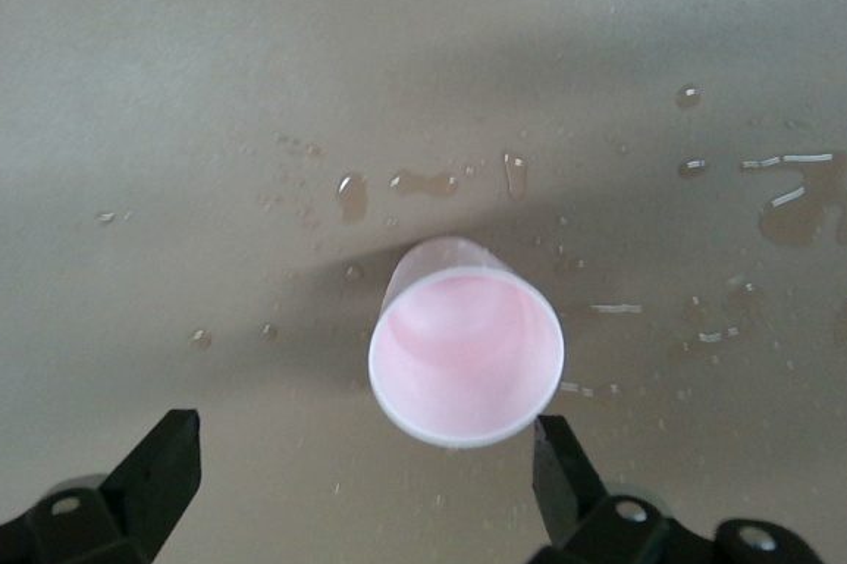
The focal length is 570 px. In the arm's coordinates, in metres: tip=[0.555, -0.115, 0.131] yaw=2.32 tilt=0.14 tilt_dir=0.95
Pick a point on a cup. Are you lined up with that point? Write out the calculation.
Cup: at (466, 345)
Where the gripper would land: (376, 287)
Offset right in the image ≈ 0.045 m
Offset up in the image ≈ -0.027 m
Image right, in the arm's axes = (cos(yaw), sin(yaw)) = (cos(2.32), sin(2.32)) = (-0.681, 0.732)
Image up, in the arm's axes = (-sin(yaw), cos(yaw)) = (-0.732, -0.681)
Move = offset right × image right + offset up × image up = 0.045 × (-0.681, 0.732) + (-0.027) × (-0.732, -0.681) = (-0.011, 0.051) m
New position = tip + move = (0.555, -0.115) + (-0.011, 0.051) = (0.544, -0.064) m
Distance to move = √((-0.011)² + 0.051²) = 0.052 m
Lined up (within 0.02 m)? 0.052 ≥ 0.02, so no
